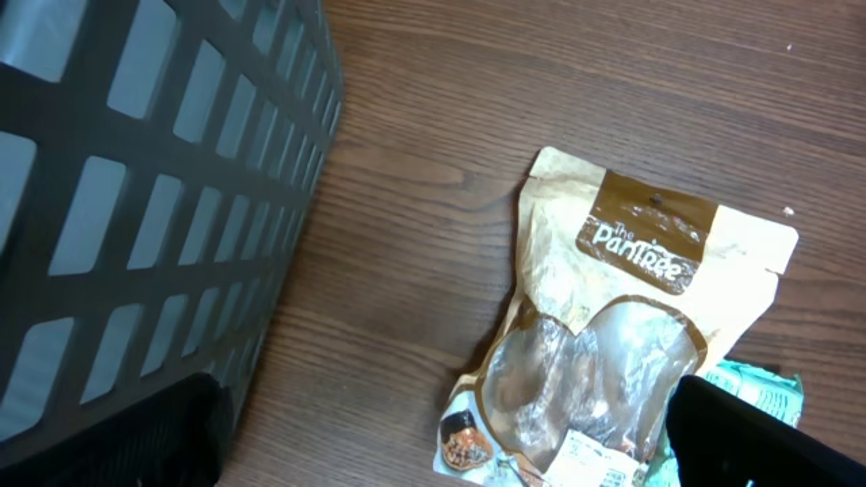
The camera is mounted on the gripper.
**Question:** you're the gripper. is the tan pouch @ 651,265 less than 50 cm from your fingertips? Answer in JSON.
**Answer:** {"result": true}

